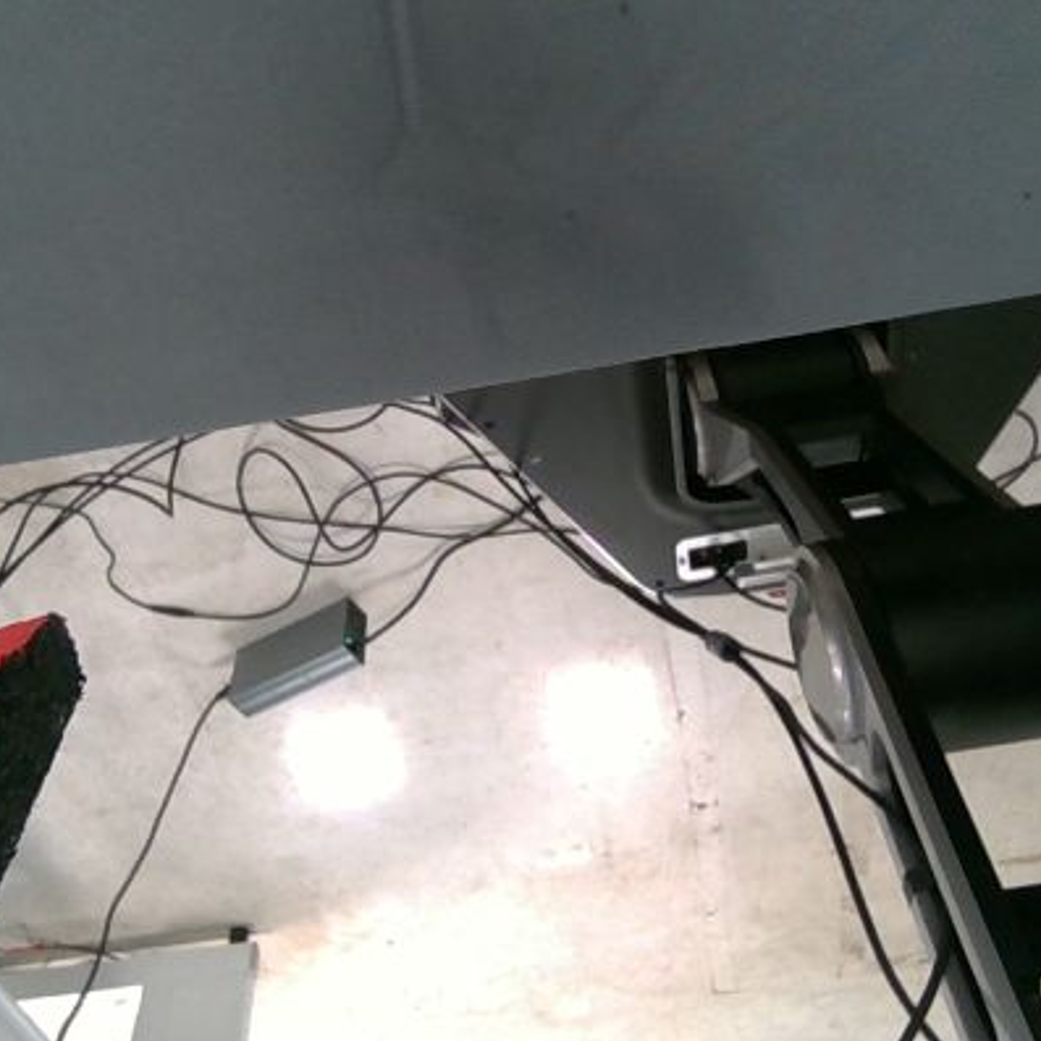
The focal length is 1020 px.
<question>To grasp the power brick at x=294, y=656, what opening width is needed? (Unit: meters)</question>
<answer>around 0.108 meters</answer>
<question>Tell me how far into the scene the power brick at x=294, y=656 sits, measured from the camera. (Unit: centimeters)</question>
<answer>around 153.5 centimeters</answer>
